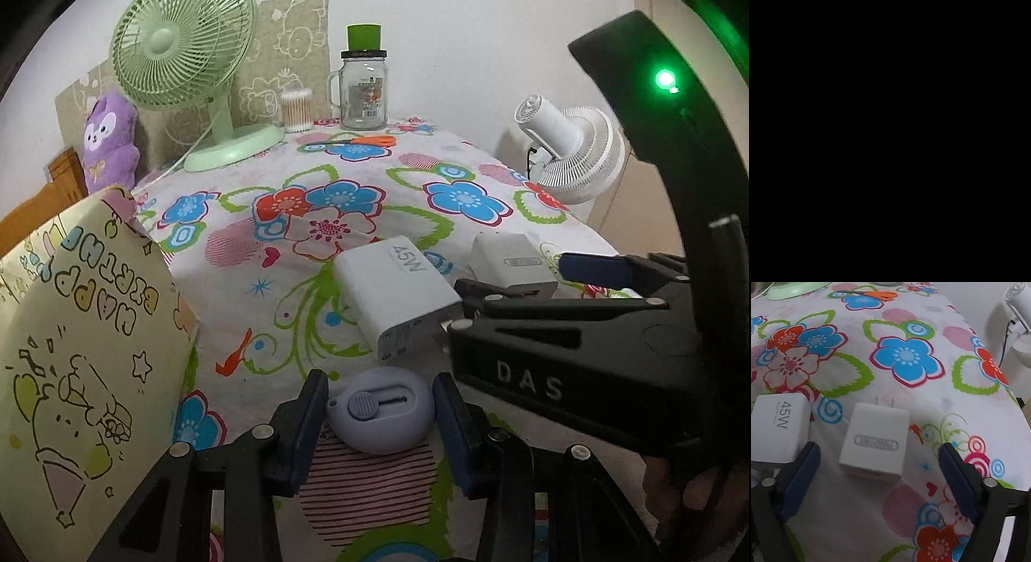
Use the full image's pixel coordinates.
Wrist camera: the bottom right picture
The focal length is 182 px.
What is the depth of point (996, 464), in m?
0.119
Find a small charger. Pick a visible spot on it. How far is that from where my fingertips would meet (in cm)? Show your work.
Where the fingertips would meet: pixel (880, 447), depth ≈ 12.9 cm
Small charger: pixel (874, 441), depth ≈ 10.7 cm
Forward = object depth − fingertip depth = 10.7 − 12.9 = -2.2 cm
Right of the fingertips ≈ -0.3 cm
Down from the fingertips ≈ -1.0 cm
Total distance = √(forward² + right² + down²) = √((-2.2)² + (-0.3)² + (-1.0)²) = 2.4 cm
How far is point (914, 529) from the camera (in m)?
0.092
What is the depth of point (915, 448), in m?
0.130
